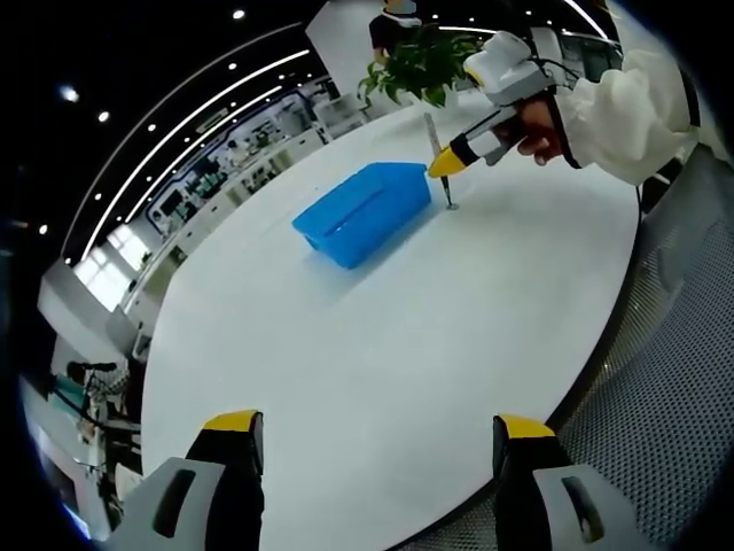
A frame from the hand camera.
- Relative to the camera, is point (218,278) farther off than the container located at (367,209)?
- Yes.
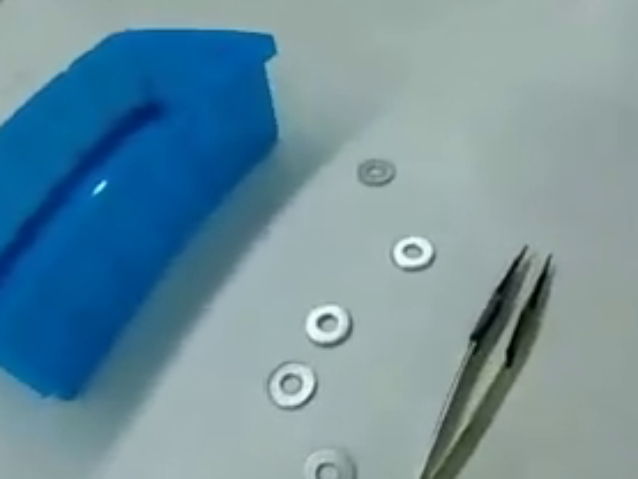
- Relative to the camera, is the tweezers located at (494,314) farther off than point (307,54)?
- No.
